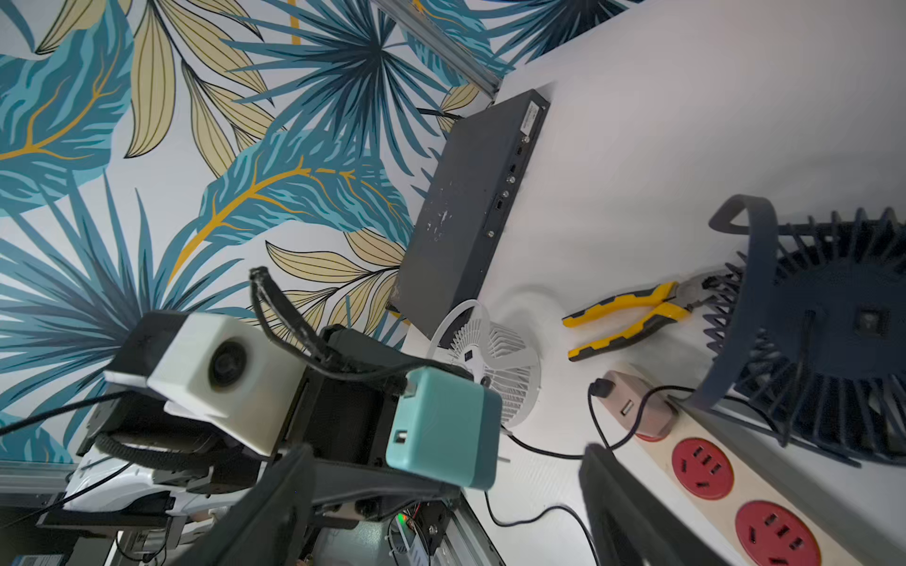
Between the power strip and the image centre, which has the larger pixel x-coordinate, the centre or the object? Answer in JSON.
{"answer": "the object"}

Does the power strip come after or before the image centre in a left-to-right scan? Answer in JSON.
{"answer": "after"}

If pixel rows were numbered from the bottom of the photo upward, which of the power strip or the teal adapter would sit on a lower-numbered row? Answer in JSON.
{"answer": "the power strip"}

